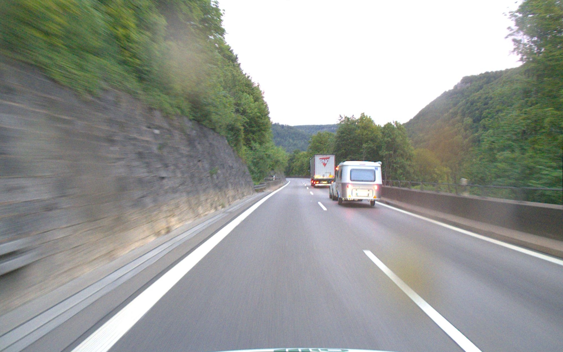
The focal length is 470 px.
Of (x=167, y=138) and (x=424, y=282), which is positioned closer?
(x=424, y=282)

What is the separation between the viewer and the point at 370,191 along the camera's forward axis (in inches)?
894

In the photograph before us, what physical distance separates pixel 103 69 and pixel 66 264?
594 centimetres

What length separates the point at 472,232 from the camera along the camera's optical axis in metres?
13.5

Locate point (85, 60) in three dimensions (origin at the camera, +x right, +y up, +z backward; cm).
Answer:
(-426, 229, -1007)

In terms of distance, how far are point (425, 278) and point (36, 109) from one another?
6499 mm

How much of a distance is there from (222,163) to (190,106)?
17.7 feet

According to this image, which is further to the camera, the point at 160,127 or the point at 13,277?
the point at 160,127

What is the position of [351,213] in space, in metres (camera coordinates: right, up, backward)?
(2.70, -1.58, -19.68)

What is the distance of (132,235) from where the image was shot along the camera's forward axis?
373 inches

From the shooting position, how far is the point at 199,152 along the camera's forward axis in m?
20.3

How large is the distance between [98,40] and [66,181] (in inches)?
172

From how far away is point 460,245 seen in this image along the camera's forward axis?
1090 centimetres

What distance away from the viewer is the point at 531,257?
30.5ft

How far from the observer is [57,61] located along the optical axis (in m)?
8.56

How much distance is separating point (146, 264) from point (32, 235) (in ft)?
7.85

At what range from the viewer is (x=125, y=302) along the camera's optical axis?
559 cm

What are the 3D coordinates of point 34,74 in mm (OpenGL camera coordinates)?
(-4093, 1533, -7712)

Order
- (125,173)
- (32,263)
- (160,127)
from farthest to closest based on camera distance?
(160,127) → (125,173) → (32,263)

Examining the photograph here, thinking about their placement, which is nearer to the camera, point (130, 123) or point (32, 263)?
point (32, 263)

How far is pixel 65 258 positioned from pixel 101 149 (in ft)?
10.8

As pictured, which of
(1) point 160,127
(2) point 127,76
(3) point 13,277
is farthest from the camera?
(1) point 160,127

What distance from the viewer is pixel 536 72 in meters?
35.7
